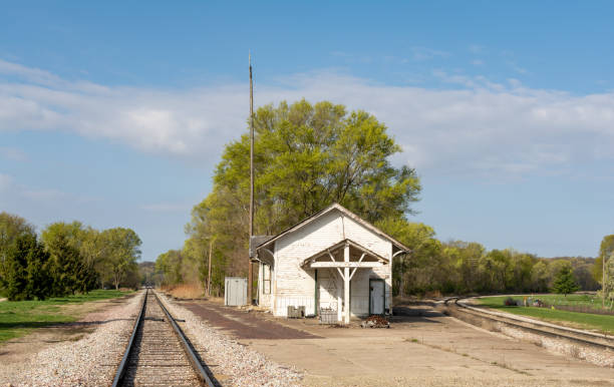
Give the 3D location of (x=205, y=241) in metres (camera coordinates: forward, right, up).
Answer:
(70.56, -12.73, -5.96)

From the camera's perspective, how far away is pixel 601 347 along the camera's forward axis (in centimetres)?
1844

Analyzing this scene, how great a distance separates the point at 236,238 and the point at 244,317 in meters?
26.3

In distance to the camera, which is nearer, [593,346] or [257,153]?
[593,346]

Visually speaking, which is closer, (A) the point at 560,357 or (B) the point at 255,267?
(A) the point at 560,357

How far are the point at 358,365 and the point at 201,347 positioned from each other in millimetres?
4575

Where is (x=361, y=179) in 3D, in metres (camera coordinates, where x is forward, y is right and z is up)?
(44.59, 4.32, 1.07)

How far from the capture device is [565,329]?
1150 inches

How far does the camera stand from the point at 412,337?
20.9 meters

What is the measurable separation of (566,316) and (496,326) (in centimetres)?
1980

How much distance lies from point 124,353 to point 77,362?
1461mm

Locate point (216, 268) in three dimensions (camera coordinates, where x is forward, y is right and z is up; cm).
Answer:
(6419, -1032, -850)

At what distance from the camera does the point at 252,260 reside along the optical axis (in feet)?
129

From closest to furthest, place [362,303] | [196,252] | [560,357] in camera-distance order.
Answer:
[560,357] → [362,303] → [196,252]

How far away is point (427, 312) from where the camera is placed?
1556 inches

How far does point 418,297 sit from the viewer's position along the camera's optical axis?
77.6 meters

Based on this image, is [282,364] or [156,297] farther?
[156,297]

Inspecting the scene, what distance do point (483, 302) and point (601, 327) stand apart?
37637mm

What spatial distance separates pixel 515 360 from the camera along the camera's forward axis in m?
15.3

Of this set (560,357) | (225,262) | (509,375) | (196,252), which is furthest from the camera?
(196,252)

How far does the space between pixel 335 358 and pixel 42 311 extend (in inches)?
911

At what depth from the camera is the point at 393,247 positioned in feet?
105

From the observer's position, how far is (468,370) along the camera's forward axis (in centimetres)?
1325
